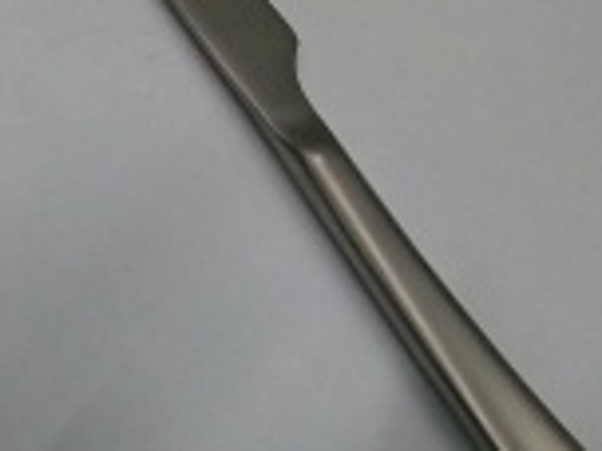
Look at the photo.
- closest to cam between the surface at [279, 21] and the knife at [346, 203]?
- The knife at [346, 203].
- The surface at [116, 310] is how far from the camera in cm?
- 14.0 centimetres.
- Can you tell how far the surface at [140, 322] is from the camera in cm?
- 14.0 centimetres.
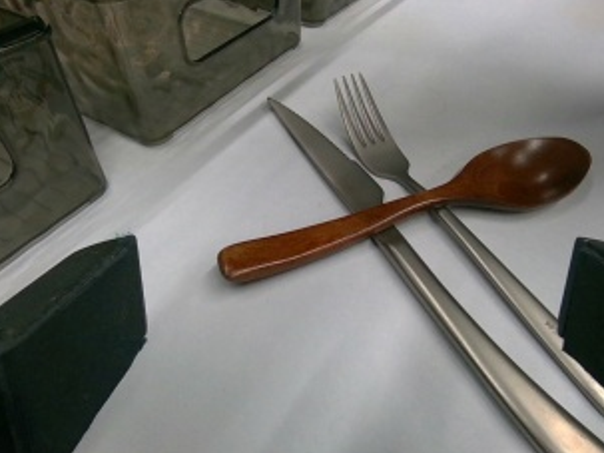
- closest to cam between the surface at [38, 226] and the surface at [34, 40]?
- The surface at [34, 40].
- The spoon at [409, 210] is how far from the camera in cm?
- 18.8 centimetres.
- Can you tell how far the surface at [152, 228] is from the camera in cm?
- 19.6 centimetres.
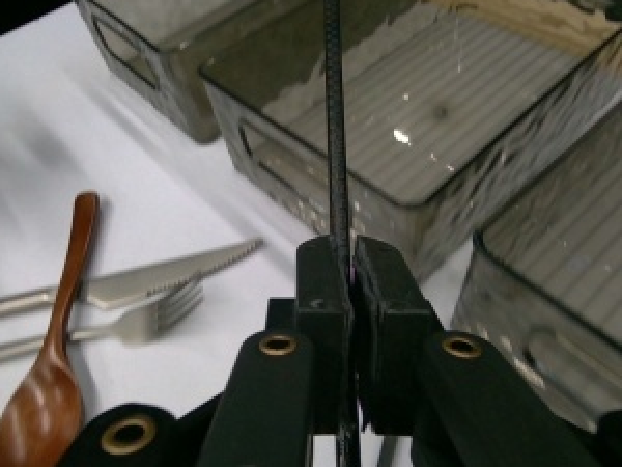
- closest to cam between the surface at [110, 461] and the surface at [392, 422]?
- The surface at [110, 461].
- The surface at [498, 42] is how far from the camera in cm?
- 35.0 centimetres.
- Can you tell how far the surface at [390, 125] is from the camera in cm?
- 31.0 centimetres.
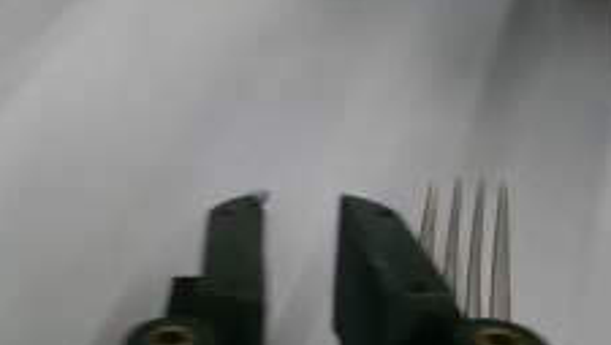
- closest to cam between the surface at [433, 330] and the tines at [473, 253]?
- The surface at [433, 330].
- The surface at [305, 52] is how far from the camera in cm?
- 17.7 centimetres.
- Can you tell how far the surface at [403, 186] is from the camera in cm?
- 15.6 centimetres.
